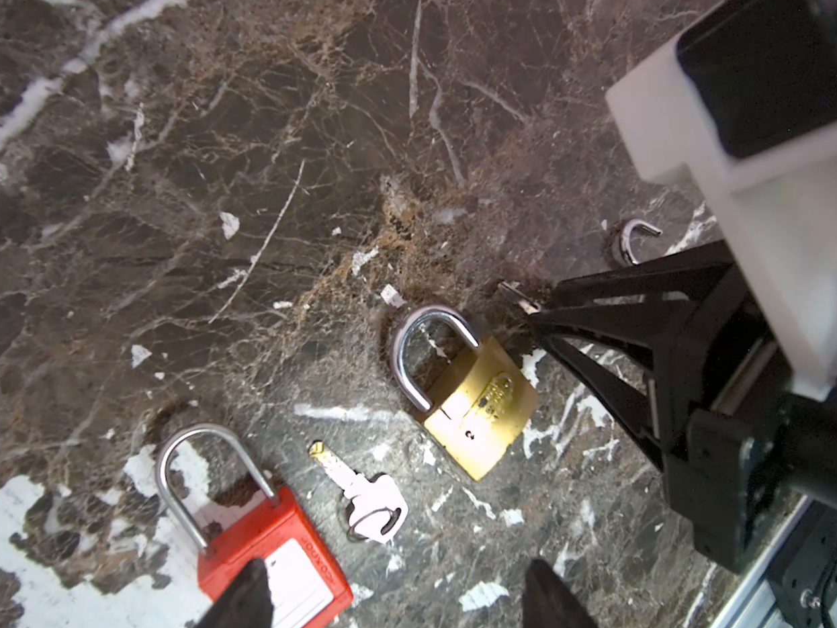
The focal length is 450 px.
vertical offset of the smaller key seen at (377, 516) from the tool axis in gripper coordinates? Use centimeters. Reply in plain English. In the gripper frame, the vertical correction needed to align with the smaller key seen at (377, 516) is 6.6 cm down.
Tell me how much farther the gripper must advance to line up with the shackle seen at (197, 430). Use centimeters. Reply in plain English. Along where the gripper points, the separation between its tips and the shackle seen at (197, 430) is 6.2 cm.
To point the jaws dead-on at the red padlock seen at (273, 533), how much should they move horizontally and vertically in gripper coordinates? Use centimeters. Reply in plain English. The in-plane displacement from the gripper axis to the red padlock seen at (273, 533) amounts to 4.0 cm to the left and 4.4 cm down.
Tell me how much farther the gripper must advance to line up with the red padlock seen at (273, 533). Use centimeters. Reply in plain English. Along where the gripper points, the separation between its tips and the red padlock seen at (273, 533) is 5.1 cm.
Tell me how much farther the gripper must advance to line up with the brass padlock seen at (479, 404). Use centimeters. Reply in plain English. Along where the gripper points, the separation between its tips and the brass padlock seen at (479, 404) is 9.5 cm.
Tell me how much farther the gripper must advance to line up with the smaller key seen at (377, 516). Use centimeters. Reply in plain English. Along where the gripper points, the separation between its tips and the smaller key seen at (377, 516) is 7.7 cm.
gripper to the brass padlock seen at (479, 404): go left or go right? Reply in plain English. Relative to the gripper, the brass padlock seen at (479, 404) is on the right.
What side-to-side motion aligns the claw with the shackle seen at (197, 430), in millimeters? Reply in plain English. The horizontal offset in the image from the tool tip to the shackle seen at (197, 430) is 65 mm to the left.
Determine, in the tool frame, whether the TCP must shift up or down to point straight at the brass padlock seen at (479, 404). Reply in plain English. For pointing at the brass padlock seen at (479, 404), the required vertical shift in gripper coordinates is down.
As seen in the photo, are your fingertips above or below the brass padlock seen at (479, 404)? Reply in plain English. The fingertips appear below the brass padlock seen at (479, 404) in the photo.
